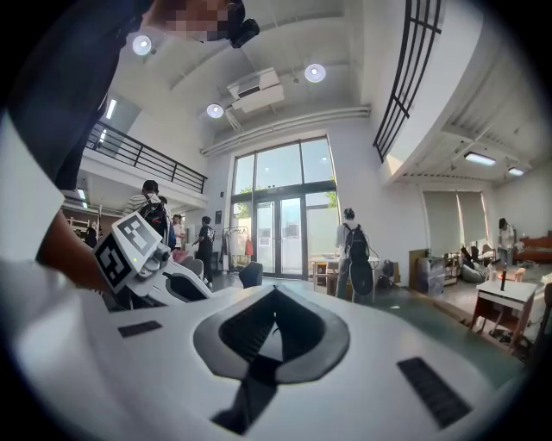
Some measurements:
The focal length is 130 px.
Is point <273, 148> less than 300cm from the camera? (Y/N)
N
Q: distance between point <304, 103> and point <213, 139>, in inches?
approximately 160.5in
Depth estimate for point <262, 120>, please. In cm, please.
approximately 418.4cm
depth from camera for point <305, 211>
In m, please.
approximately 3.643m
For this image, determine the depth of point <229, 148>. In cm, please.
approximately 453.4cm
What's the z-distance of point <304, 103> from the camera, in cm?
approximately 368.6cm
